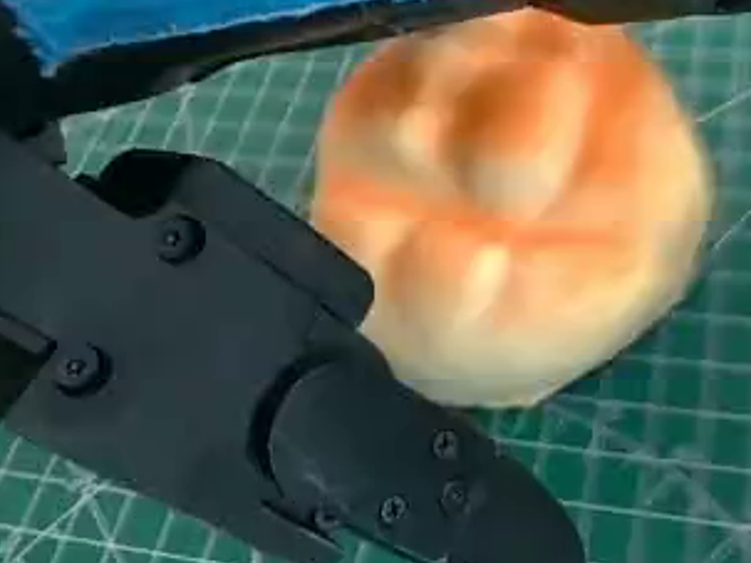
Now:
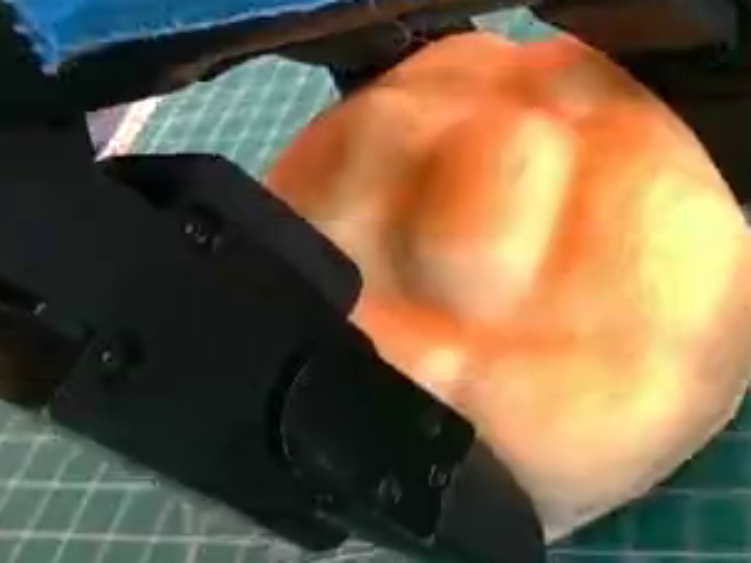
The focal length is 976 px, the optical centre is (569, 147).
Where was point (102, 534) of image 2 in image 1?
hidden
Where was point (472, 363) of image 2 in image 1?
[510, 252]
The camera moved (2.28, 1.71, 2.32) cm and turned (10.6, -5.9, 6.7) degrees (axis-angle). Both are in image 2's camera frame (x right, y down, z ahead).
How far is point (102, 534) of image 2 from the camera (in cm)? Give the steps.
In image 1: hidden, so can't triangulate
Estimated depth ~ 17.3 cm
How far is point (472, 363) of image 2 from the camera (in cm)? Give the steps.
In image 1: (510, 252)
Lens distortion: small
With the camera's turn undone = (510, 252) rotated by (-10.6, 5.9, -6.7) degrees = (634, 441)
Disparity in x = 634 - 472 = 162 px
Pixels from centre = 634 - 569 = 65 px
Depth = (focal length * move right - pixels from centre * move ahead) / disparity = (976 * 2.28 - 65 * 2.32) / 162 = (2225.28 - 150.8) / 162 = 2074.48 / 162 = 12.8 cm
